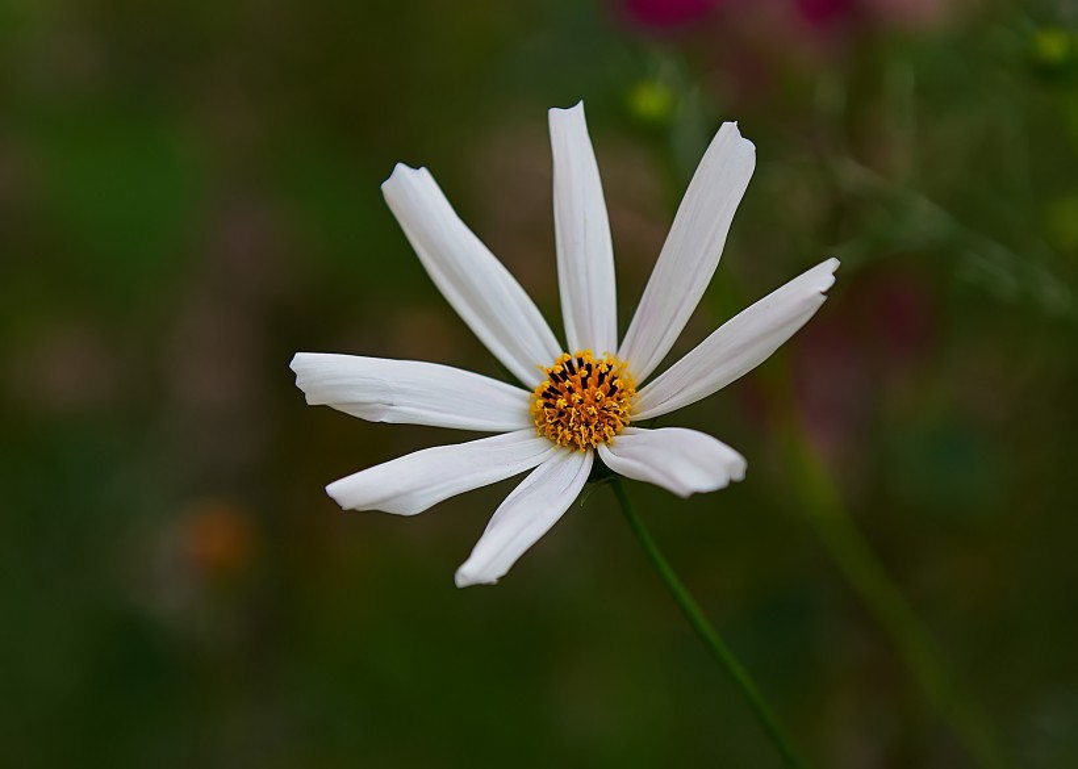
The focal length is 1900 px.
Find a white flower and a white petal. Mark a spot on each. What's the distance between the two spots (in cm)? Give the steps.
White flower: pixel (556, 376), depth ≈ 24.3 cm
White petal: pixel (690, 251), depth ≈ 22.6 cm
Gap in the image plane ≈ 2.2 cm
Depth gap = 24.3 - 22.6 = 1.7 cm
Straight-line distance = sqrt(gap in the image plane^2 + depth gap^2) = sqrt(2.2^2 + 1.7^2) = 2.8 cm
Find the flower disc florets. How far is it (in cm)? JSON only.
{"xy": [583, 400], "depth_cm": 23.5}
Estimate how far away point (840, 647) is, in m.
0.339
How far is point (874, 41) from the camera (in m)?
0.331
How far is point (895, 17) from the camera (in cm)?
31.9
